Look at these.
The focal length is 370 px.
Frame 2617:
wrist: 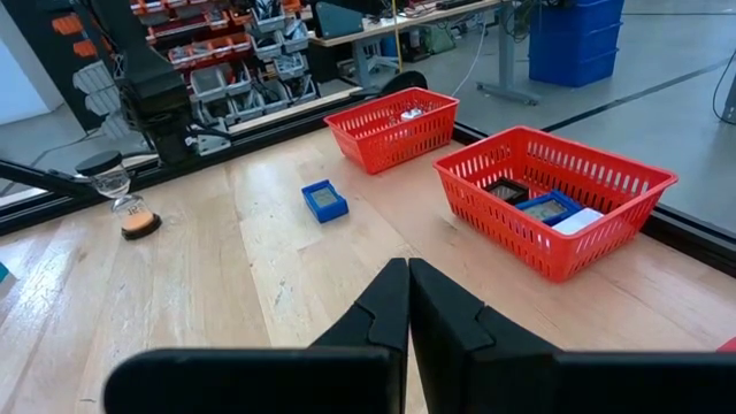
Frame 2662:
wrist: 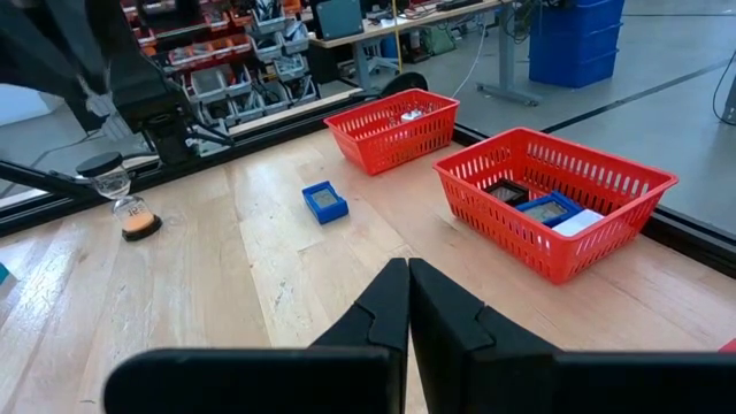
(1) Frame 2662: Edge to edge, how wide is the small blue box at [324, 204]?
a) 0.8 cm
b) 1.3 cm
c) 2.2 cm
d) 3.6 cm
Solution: d
